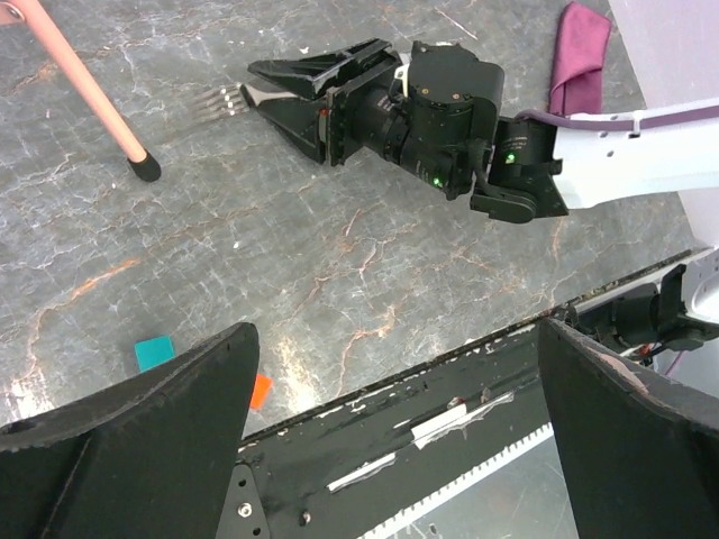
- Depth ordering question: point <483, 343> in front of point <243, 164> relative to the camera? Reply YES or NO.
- NO
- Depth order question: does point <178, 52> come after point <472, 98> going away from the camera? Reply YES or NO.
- YES
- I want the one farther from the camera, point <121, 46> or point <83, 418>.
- point <121, 46>
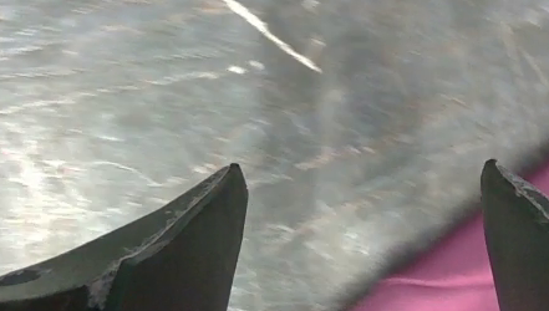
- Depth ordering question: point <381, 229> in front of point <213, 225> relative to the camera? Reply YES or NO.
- NO
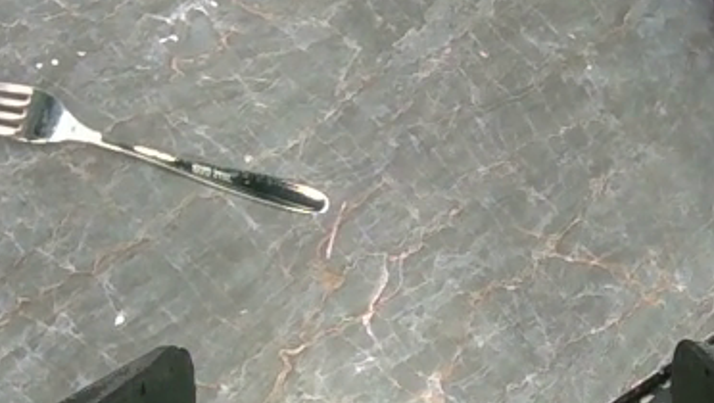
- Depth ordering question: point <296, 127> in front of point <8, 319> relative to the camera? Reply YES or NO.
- NO
